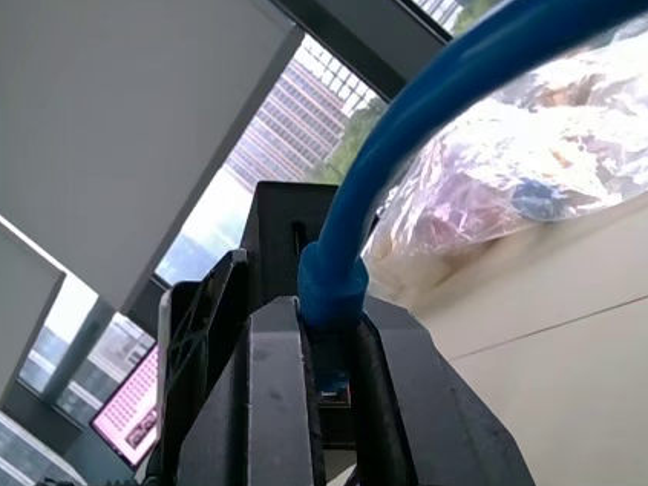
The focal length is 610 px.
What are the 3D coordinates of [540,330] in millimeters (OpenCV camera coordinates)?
(139, 57, 401)

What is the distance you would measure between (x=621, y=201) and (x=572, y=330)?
106mm

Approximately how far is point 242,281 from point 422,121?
84 mm

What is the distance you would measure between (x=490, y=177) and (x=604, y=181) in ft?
0.292

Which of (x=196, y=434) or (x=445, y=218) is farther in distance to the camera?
(x=445, y=218)

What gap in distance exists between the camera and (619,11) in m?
0.049

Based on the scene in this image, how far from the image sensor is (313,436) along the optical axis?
65mm

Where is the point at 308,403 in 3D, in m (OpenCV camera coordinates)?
(-0.002, 0.018, 0.069)

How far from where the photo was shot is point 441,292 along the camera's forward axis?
560mm

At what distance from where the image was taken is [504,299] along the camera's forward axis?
0.459 m

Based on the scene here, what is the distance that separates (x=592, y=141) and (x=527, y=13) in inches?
17.84

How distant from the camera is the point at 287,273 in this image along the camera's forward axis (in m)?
0.128

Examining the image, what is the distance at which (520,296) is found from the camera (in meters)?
0.445

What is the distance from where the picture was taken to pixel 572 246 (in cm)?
43.5

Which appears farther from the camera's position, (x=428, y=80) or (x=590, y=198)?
(x=590, y=198)

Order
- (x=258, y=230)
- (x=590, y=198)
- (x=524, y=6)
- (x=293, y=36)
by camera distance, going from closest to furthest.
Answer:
(x=524, y=6)
(x=258, y=230)
(x=590, y=198)
(x=293, y=36)

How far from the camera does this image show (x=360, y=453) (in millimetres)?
73
